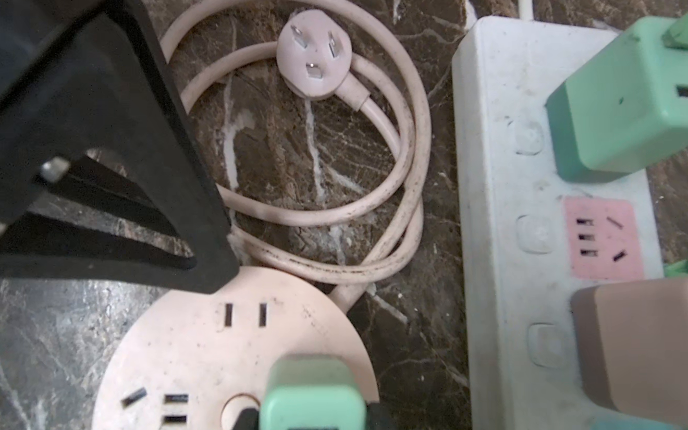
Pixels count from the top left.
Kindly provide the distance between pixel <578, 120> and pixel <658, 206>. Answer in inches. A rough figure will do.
4 in.

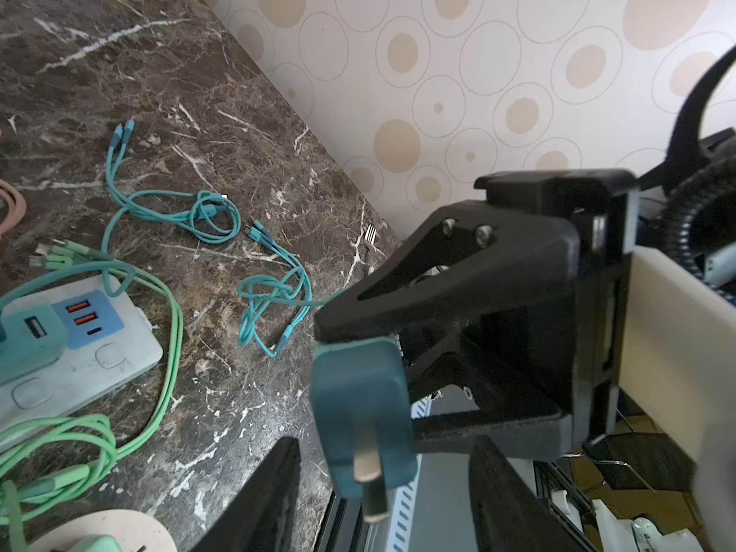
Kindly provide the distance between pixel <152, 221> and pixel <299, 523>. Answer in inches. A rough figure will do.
13 in.

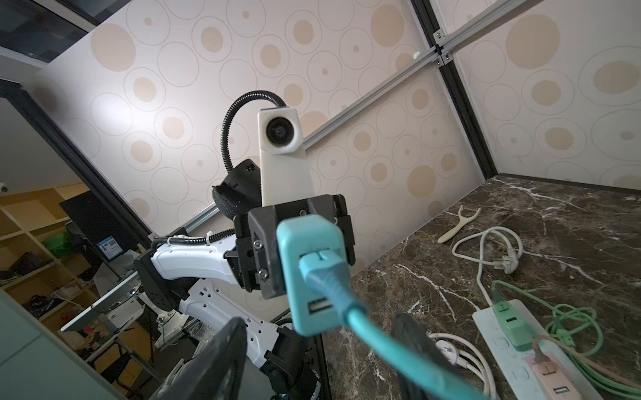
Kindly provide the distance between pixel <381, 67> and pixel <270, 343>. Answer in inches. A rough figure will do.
29 in.

